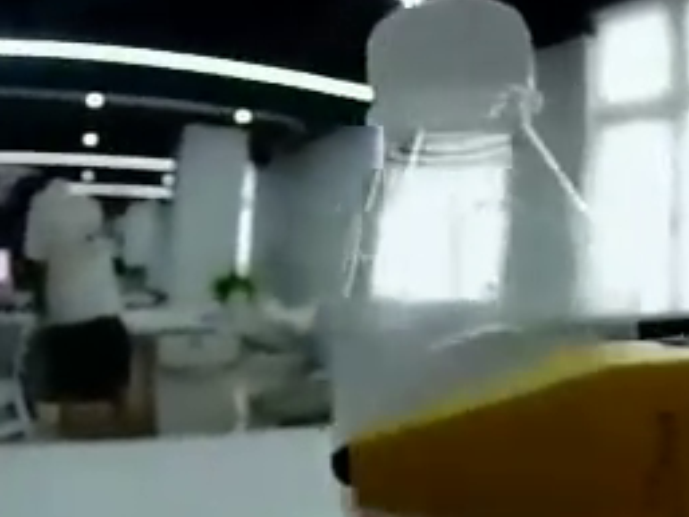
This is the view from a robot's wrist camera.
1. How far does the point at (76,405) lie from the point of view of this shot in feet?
8.2
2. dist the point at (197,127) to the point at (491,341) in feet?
20.2
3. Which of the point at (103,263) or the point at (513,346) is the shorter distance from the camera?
point at (513,346)
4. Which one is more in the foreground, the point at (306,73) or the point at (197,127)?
point at (306,73)
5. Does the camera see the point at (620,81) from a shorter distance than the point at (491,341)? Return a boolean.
false
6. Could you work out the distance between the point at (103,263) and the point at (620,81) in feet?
9.0
